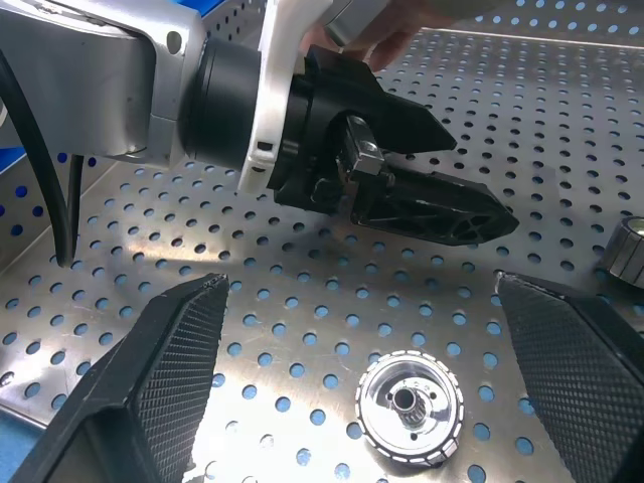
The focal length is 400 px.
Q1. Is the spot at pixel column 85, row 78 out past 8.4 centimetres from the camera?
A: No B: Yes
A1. B

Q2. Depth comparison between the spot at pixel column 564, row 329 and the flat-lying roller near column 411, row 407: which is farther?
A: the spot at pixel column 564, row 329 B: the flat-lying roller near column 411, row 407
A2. B

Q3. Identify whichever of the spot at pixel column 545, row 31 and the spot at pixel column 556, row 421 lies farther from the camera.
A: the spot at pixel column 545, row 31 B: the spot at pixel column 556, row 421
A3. A

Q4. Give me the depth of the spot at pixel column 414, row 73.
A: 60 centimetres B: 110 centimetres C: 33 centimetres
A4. C

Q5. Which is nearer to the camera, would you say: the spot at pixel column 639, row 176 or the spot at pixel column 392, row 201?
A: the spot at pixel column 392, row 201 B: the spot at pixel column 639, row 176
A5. A

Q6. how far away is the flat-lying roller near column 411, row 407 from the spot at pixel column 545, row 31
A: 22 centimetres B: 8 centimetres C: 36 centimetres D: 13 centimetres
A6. C

